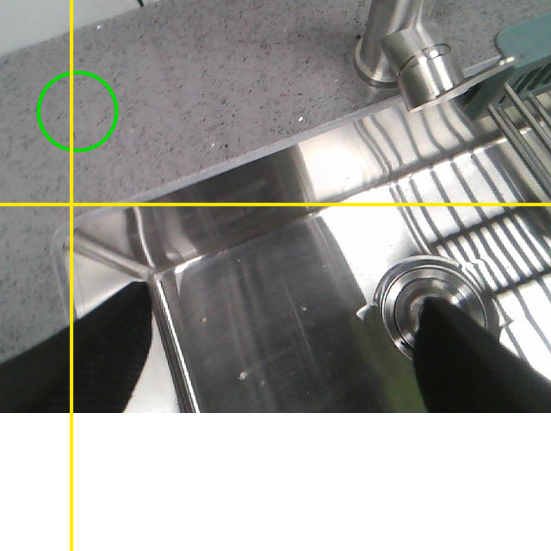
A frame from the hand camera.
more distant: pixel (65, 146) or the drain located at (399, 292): the drain located at (399, 292)
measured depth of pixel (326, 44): 36.3 cm
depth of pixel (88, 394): 8.1 cm
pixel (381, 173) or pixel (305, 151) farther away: pixel (381, 173)
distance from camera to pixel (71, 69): 36.8 cm
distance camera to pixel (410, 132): 41.1 cm
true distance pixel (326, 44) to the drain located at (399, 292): 29.1 cm
